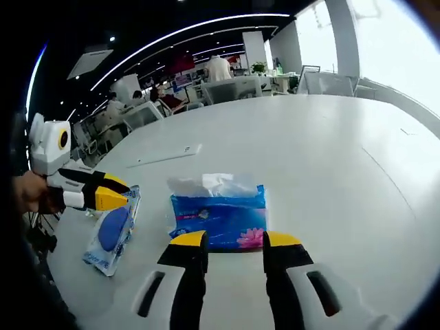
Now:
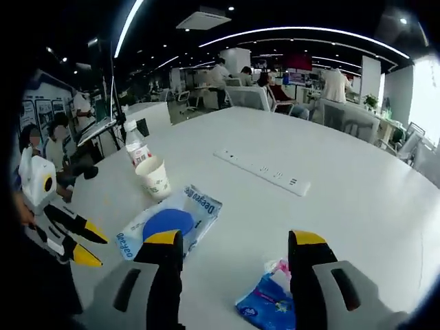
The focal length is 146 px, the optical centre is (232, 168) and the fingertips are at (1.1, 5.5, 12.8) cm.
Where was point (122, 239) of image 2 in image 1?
[90, 255]
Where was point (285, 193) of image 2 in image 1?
[183, 158]
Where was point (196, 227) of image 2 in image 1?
[130, 212]
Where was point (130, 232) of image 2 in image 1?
[92, 246]
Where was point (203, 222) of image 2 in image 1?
[132, 205]
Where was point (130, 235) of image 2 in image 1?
[92, 249]
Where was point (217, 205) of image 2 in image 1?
[136, 188]
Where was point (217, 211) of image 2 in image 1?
[138, 192]
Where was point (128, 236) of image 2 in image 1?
[91, 250]
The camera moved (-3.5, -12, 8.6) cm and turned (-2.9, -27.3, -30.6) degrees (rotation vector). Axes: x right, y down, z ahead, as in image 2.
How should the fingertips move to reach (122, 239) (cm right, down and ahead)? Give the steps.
In image 1: (90, 255)
Lens distortion: too large to triangulate
Estimated depth ≈ 19.3 cm
Right of the camera ≈ -21.0 cm
Down from the camera ≈ 13.6 cm
Offset = (right, down, depth) − fingertips = (-21.0, 13.6, 19.3) − (1.1, 5.5, 12.8) = (-22.1, 8.1, 6.5) cm
Between the fingers? no
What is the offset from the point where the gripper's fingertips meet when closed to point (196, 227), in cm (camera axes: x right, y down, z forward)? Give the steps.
In image 1: (130, 212)
Lens distortion: too large to triangulate
Estimated depth ≈ 24.6 cm
Right of the camera ≈ -6.5 cm
Down from the camera ≈ 11.0 cm
Offset = (right, down, depth) − fingertips = (-6.5, 11.0, 24.6) − (1.1, 5.5, 12.8) = (-7.6, 5.5, 11.8) cm
Between the fingers? no
